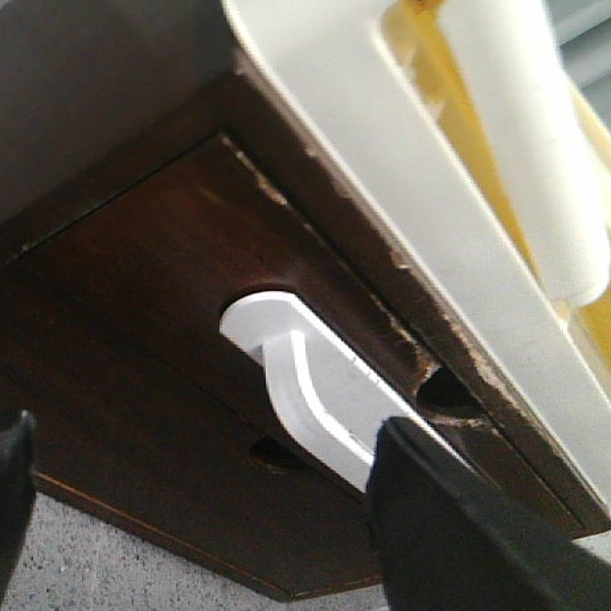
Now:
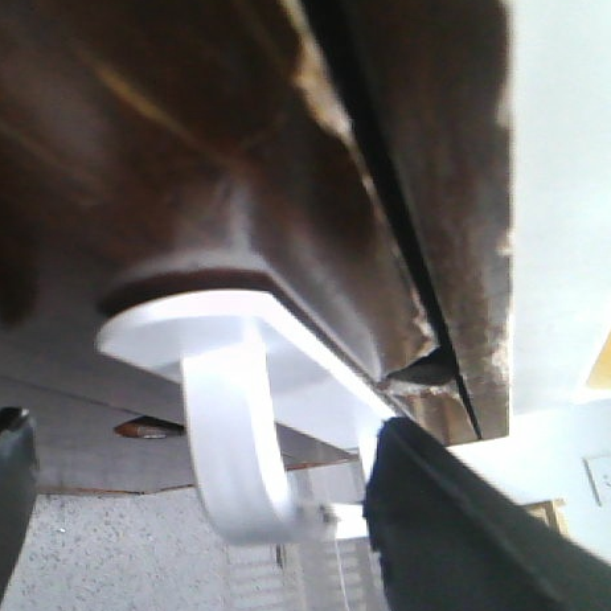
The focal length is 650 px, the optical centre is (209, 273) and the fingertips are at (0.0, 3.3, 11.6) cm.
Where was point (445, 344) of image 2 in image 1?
[434, 356]
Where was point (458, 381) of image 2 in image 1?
[484, 411]
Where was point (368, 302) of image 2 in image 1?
[350, 304]
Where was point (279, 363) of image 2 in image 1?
[318, 351]
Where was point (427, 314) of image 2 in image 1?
[400, 322]
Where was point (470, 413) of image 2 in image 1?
[528, 462]
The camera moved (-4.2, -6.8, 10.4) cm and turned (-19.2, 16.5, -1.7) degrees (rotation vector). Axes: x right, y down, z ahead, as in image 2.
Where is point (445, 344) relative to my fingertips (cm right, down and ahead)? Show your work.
Match in image 1: (434, 356)
Lens distortion: small
With the camera's turn undone = (434, 356) rotated by (19.2, -16.5, 1.7) degrees = (239, 139)
Shift in x = 239 - 445 = -206 px
Pixels from centre = 239 - 209 = 30 px
Depth = (focal length * move right - pixels from centre * move ahead) / shift = (650 * (-4.2) - 30 * 10.4) / (-206) = (-2730 - 312) / (-206) = -3042 / (-206) = 14.8 cm
Right of the camera = (x - centre x) * depth / focal length = (445 - 209) * 14.8 / 650 = 5.4 cm
Down from the camera = (y - centre y) * depth / focal length = (344 - 273) * 14.8 / 650 = 1.6 cm
From the fingertips = (right, down, depth) - fingertips = (5.4, 1.6, 14.8) - (0.0, 3.3, 11.6) = (5.4, -1.7, 3.2) cm
Is that point where the fingertips would close? no
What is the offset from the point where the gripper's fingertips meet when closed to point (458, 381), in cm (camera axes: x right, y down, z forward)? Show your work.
Match in image 1: (484, 411)
Lens distortion: small
With the camera's turn undone = (484, 411) rotated by (19.2, -16.5, 1.7) degrees = (278, 192)
Shift in y = 192 - 381 = -189 px
Pixels from centre = 192 - 273 = -81 px
Depth = (focal length * move down - pixels from centre * move ahead) / shift = (650 * (-6.8) - (-81) * 10.4) / (-189) = (-4420 - (-842.4)) / (-189) = -3577.6 / (-189) = 18.9 cm
Right of the camera = (x - centre x) * depth / focal length = (458 - 209) * 18.9 / 650 = 7.2 cm
Down from the camera = (y - centre y) * depth / focal length = (381 - 273) * 18.9 / 650 = 3.1 cm
From the fingertips = (right, down, depth) - fingertips = (7.2, 3.1, 18.9) - (0.0, 3.3, 11.6) = (7.2, -0.2, 7.3) cm
Is that point where the fingertips would close? no
